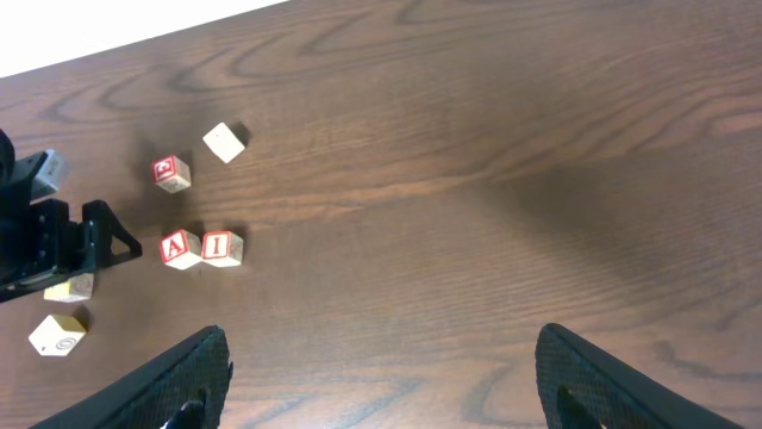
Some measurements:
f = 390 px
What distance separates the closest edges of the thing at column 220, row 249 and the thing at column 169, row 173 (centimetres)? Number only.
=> 9.1
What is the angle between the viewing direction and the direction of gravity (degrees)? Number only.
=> 22
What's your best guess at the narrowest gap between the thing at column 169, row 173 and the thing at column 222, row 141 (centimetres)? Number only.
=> 3.8
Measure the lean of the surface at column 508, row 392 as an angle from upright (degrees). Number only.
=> 90
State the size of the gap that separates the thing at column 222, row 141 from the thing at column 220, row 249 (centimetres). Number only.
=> 9.9
